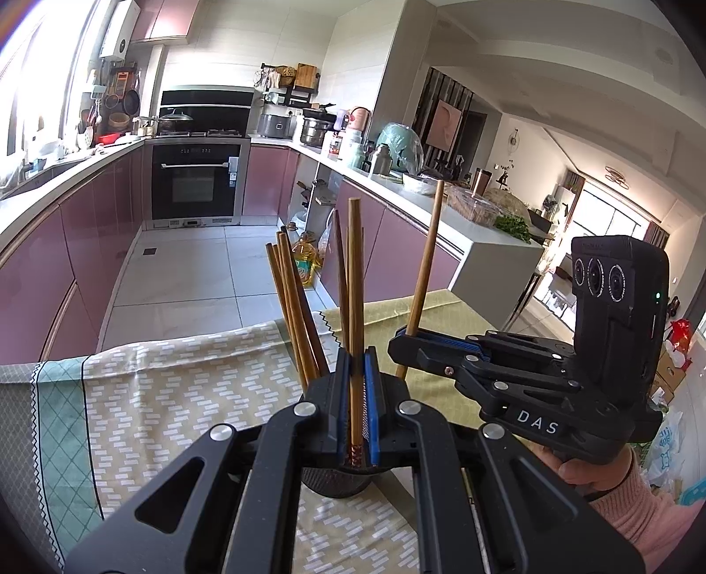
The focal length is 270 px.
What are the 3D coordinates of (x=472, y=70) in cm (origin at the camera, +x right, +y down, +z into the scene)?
(147.8, -271.4, 237.5)

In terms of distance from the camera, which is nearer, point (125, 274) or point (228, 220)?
point (125, 274)

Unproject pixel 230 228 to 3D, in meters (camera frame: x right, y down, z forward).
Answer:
(-1.083, -0.506, 2.155)

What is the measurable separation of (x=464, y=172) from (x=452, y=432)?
3.347 m

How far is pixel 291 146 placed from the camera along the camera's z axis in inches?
74.34

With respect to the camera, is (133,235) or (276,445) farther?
(133,235)

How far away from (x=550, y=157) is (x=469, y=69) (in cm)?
346.7

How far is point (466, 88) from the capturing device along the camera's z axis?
2.966 meters

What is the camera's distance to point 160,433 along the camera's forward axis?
187 millimetres

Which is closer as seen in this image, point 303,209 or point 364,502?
point 364,502

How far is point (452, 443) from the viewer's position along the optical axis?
62 millimetres

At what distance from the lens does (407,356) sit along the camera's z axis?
0.509 feet

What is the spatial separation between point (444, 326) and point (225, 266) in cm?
161.5

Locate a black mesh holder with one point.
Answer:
(336, 479)

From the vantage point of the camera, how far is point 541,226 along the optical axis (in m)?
2.302

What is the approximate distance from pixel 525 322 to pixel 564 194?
4674 millimetres

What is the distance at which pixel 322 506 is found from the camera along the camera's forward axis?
18.4cm

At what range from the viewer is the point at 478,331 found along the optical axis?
472mm
